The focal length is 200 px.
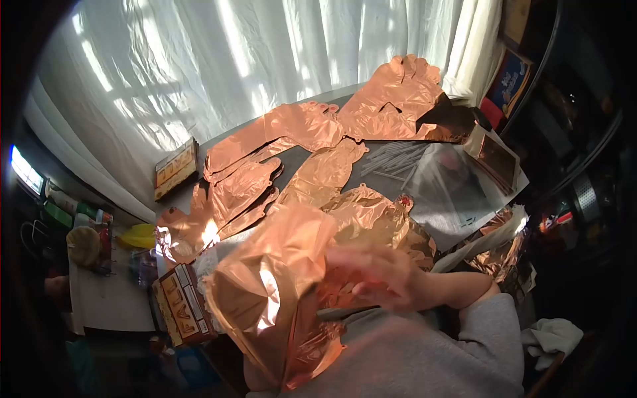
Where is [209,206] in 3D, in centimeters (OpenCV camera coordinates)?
(-31.2, 2.6, 49.1)

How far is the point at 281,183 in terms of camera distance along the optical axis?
493 mm

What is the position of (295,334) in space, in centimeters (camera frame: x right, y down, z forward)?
(-3.4, 16.2, 19.7)

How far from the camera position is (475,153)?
458 millimetres

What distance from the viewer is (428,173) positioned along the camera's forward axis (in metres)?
0.455

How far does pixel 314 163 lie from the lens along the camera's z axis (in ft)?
1.651

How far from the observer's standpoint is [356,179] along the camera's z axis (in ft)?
1.553

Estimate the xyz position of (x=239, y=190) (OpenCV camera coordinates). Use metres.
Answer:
(-0.216, -0.017, 0.489)

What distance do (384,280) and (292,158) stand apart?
15.76 inches

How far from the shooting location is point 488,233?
1.957 ft

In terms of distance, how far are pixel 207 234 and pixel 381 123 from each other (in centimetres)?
55.9

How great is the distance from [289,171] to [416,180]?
31.5 cm

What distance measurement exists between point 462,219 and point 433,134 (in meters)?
0.255

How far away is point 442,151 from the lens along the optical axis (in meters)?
0.483

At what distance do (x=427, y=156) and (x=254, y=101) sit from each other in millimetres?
549

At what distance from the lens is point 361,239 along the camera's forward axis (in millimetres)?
412

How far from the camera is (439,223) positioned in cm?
40.9
